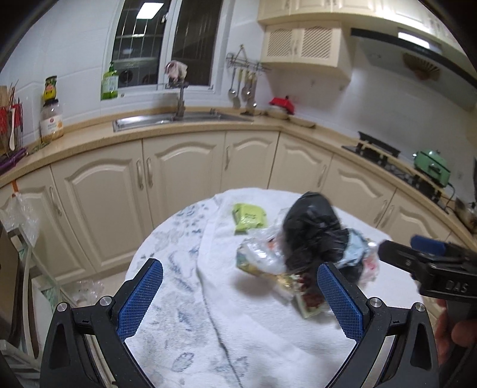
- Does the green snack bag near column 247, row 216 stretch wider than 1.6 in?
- Yes.
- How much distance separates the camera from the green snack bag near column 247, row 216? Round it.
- That's 38 cm.
